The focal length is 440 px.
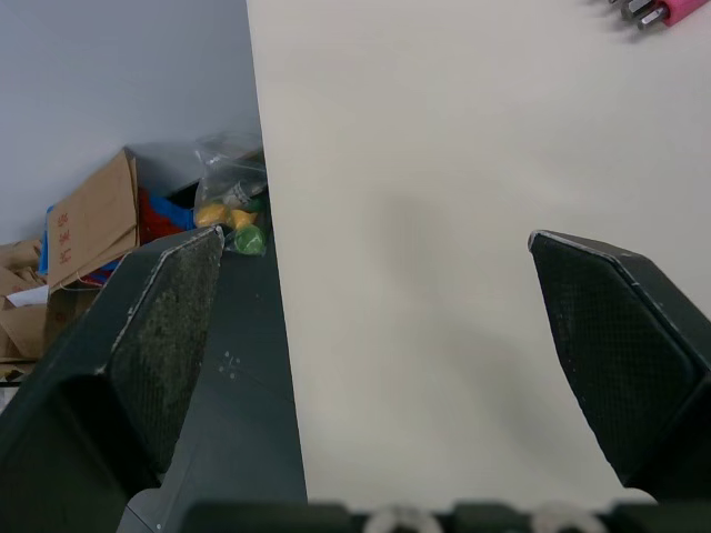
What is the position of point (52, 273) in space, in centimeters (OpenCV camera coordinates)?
(-64.5, 1.6, 91.7)

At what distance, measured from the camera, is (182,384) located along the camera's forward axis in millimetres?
76

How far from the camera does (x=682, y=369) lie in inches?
2.26

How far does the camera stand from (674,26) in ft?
0.569

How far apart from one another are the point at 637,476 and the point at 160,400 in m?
0.075

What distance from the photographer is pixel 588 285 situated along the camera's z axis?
3.06 inches

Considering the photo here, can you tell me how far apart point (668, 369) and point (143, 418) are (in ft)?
0.245

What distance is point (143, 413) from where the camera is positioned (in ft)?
0.205

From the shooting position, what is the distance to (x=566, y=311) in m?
0.085

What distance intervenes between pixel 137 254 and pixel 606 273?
0.257 ft

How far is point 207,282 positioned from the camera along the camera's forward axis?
0.091m

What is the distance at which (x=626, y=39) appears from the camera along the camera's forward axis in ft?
0.597

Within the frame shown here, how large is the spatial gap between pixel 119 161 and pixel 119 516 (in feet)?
3.305

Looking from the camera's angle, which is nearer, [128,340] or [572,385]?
[128,340]

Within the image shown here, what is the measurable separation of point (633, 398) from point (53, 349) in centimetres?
8.4

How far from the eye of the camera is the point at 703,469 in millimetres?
58

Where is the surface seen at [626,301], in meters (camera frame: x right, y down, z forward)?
(0.042, 0.006, 0.068)

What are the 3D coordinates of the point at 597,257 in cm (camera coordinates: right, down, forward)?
(4.2, -0.2, 7.5)

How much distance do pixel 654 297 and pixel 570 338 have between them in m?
0.021

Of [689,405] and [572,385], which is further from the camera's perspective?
[572,385]
